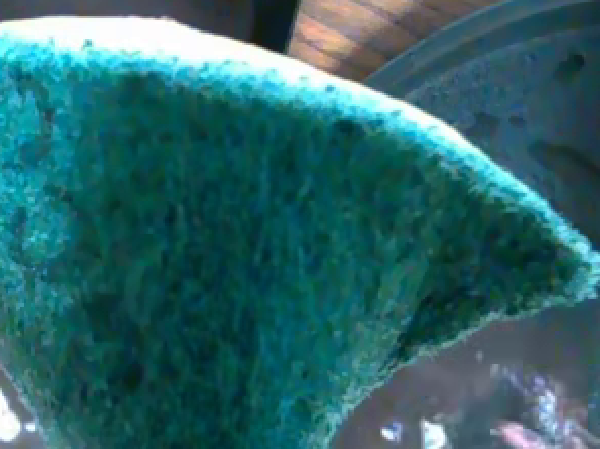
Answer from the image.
The estimated depth of the point at (x=399, y=45) from the camera is 26.7 centimeters.
The straight-line distance between the point at (x=336, y=1) and the point at (x=399, y=45) is 3.0 centimeters.
A straight line from the point at (x=472, y=407) to the point at (x=580, y=346) would be 5.1 centimeters long.
From the look of it, the point at (x=476, y=423) is 29.1 centimeters from the camera.
The distance between the lens and the point at (x=472, y=407) is 28.9 centimeters.
